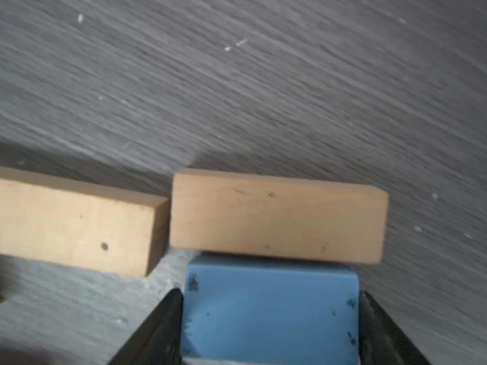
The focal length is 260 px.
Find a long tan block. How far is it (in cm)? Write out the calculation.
Pixel: (257, 215)
Endpoints: (172, 207), (384, 227)
Size in pixels = √((384 - 172)² + (227 - 207)²) = 213 px
Actual size ≈ 7.2 cm
Distance = focal length × actual size / size in pixels = 260 × 7.2 / 213 = 8.8 cm
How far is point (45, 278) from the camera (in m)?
0.105
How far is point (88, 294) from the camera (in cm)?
10.5
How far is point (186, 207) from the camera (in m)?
0.087
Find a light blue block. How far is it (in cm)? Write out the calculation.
Pixel: (267, 311)
Endpoints: (184, 304), (358, 318)
Size in pixels = √((358 - 184)² + (318 - 304)²) = 175 px
Actual size ≈ 5.6 cm
Distance = focal length × actual size / size in pixels = 260 × 5.6 / 175 = 8.3 cm
